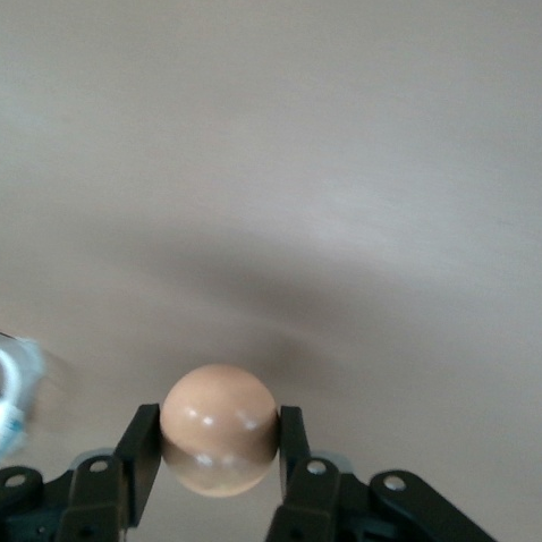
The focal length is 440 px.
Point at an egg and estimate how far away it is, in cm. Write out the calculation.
Position in the image: (219, 416)
Opposite edges: (219, 364), (219, 496)
Span in pixels = 496 - 364 = 132 px
Actual span ≈ 4.3 cm
Distance = focal length × actual span / span in pixels = 440 × 4.3 / 132 = 14.3 cm
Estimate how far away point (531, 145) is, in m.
0.279
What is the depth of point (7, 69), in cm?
33.6
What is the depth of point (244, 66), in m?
0.306
